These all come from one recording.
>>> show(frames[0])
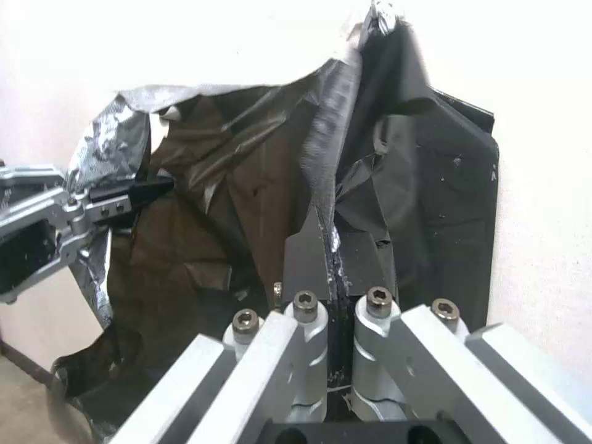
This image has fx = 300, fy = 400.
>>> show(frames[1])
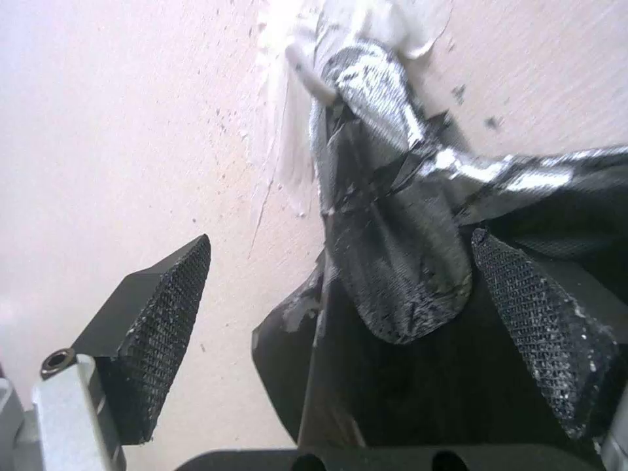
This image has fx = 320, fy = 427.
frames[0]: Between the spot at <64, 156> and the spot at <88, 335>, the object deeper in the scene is the spot at <88, 335>.
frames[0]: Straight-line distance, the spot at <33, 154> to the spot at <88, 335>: 31.8 centimetres.
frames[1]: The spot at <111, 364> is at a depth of 7.2 centimetres.
